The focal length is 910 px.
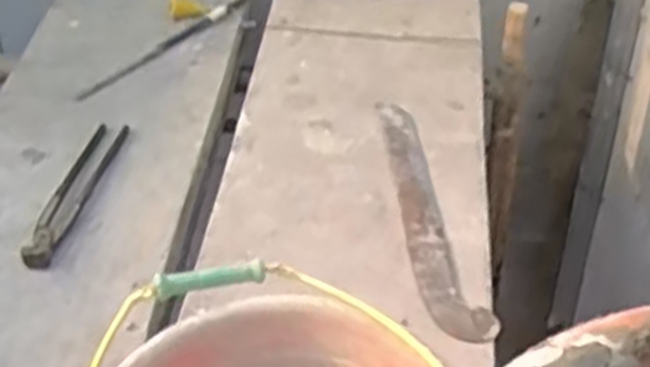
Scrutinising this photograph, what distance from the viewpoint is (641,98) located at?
1535mm

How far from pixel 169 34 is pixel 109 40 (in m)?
0.093

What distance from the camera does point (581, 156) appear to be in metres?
1.841

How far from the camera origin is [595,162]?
179.3cm

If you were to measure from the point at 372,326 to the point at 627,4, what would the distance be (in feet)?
3.619

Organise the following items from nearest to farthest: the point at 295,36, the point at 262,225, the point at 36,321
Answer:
the point at 36,321 → the point at 262,225 → the point at 295,36

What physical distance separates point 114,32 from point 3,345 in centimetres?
62.1

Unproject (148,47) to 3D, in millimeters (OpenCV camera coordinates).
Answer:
(-258, -198, 1322)

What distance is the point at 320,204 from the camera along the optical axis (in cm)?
103.6

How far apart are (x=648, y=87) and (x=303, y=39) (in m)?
0.586

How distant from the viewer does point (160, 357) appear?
0.625 meters

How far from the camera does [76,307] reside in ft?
3.031

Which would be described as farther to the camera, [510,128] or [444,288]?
[510,128]

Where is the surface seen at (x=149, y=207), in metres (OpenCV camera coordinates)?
(-0.201, 0.027, 1.033)

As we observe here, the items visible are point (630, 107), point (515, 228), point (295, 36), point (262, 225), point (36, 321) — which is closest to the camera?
point (36, 321)

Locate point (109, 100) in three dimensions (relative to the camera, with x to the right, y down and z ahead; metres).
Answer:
(-0.286, -0.111, 1.200)

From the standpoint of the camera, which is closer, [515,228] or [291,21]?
[291,21]

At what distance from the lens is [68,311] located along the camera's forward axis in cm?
92.1

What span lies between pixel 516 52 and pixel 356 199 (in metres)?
0.394

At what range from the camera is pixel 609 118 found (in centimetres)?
170.7

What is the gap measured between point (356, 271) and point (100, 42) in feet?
2.023

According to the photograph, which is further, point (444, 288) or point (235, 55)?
point (235, 55)

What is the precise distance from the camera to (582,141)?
5.998 feet
